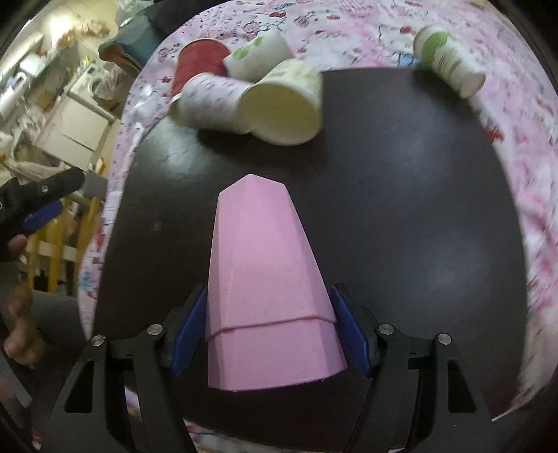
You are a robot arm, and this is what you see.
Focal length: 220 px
<question>Is the width of the pink faceted cup above 4 in?</question>
<answer>no</answer>
<question>What is the true 3D distance from the dark board near (x=400, y=208) to the pink faceted cup near (x=262, y=278) (inches)? No need to be exact. Number only.</question>
<answer>5</answer>
